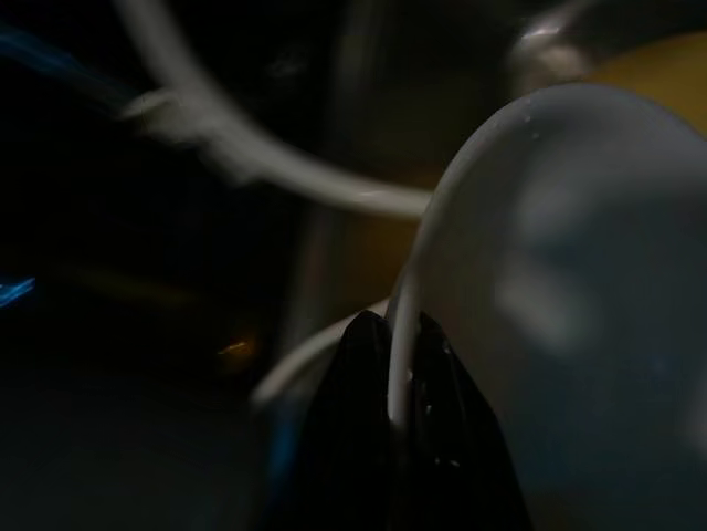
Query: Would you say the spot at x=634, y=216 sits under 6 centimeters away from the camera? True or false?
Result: False
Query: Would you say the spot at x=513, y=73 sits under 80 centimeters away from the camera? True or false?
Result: True
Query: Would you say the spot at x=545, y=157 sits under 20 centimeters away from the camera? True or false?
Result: True
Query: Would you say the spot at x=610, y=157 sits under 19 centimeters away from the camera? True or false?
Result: True
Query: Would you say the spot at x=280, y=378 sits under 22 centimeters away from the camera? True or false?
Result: False
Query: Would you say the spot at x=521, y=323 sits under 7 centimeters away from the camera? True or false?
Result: False
